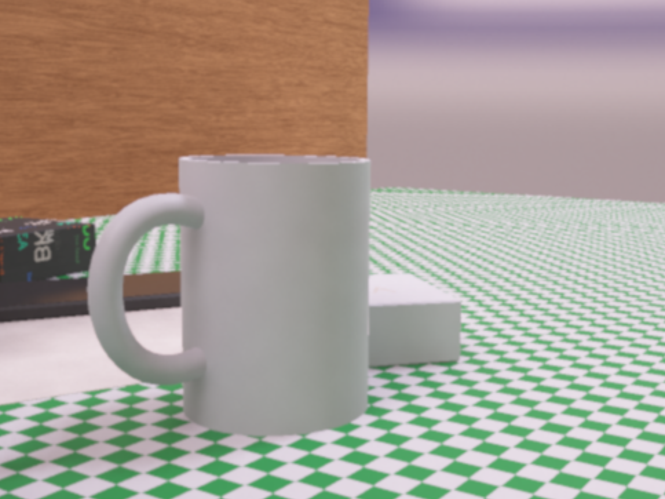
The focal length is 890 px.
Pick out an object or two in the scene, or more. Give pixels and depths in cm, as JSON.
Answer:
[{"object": "mug", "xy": [254, 291], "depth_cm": 28.2}]

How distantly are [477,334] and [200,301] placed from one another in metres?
0.177

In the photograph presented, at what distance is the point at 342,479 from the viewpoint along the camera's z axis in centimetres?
25.4

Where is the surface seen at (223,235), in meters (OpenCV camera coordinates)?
(-0.034, -0.005, 0.283)

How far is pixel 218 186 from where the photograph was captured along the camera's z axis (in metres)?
0.281

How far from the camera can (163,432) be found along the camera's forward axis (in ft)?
0.962

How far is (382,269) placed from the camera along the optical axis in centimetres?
61.4

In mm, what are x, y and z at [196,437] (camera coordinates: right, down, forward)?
(-44, 60, 288)

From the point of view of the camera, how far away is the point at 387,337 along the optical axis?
36.6 cm

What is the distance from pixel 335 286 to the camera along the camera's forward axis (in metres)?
0.289

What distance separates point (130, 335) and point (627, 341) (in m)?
0.244

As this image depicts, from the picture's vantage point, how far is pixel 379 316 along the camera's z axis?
36.4cm

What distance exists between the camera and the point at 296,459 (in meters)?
0.269
